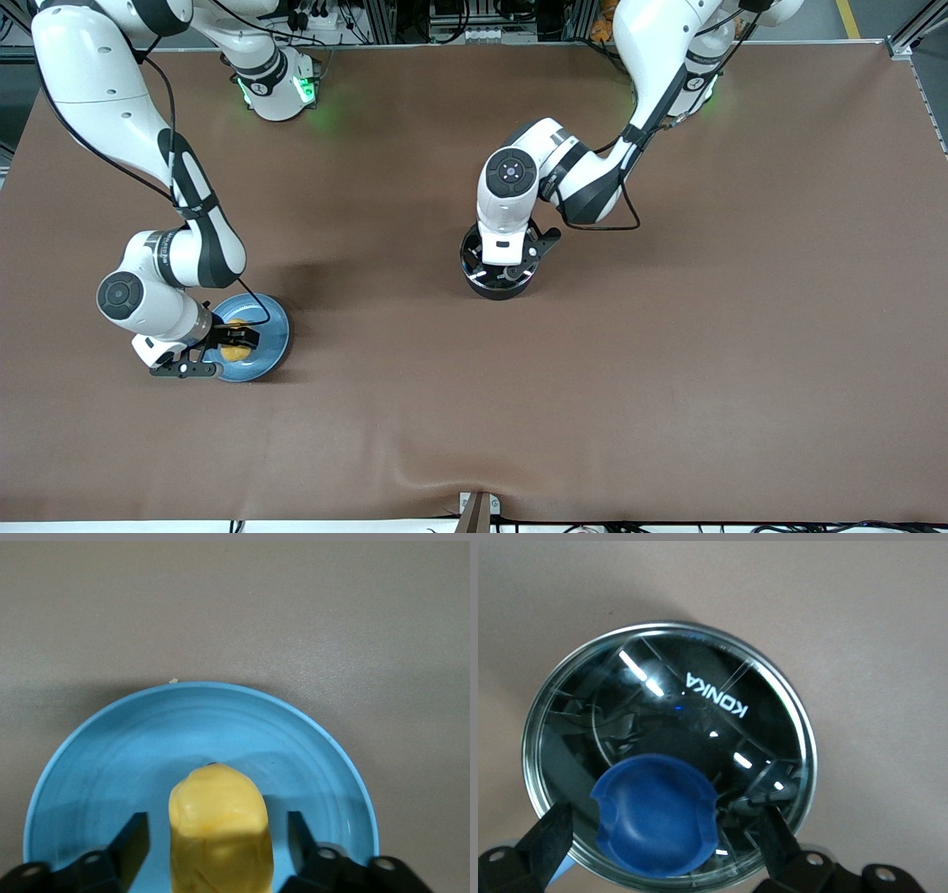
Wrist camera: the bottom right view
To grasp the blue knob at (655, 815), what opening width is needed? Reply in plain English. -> 55 millimeters wide.
